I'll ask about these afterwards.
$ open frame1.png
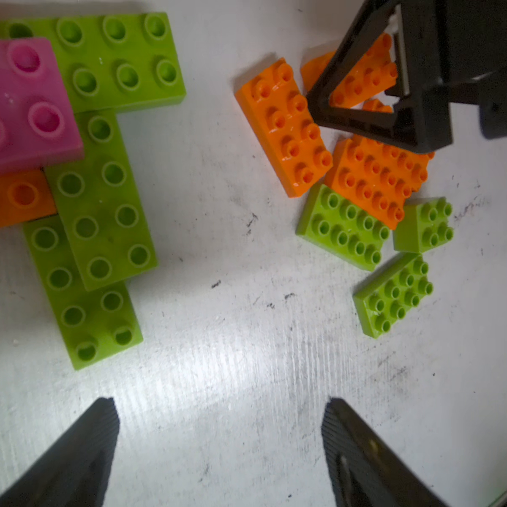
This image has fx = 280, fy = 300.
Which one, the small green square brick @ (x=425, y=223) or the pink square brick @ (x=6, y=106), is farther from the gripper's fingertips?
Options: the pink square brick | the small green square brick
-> the small green square brick
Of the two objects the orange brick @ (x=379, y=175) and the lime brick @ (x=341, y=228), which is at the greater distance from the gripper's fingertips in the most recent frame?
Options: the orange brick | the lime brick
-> the orange brick
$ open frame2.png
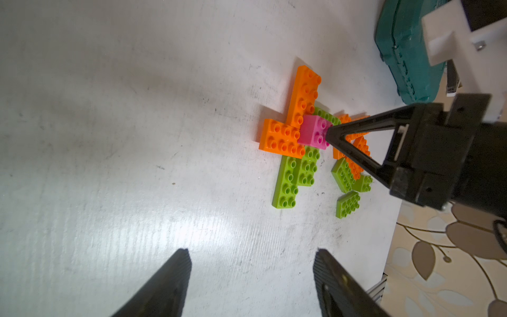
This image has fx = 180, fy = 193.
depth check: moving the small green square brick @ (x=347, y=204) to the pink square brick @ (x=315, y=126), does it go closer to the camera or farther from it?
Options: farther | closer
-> closer
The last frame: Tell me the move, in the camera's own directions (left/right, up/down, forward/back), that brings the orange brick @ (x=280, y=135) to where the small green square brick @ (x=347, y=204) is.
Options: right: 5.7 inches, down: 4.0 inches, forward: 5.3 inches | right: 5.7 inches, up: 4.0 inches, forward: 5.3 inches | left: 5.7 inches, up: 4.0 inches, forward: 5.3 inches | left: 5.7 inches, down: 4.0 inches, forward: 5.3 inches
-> right: 5.7 inches, down: 4.0 inches, forward: 5.3 inches
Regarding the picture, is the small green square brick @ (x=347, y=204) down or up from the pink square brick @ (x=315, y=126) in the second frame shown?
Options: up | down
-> down
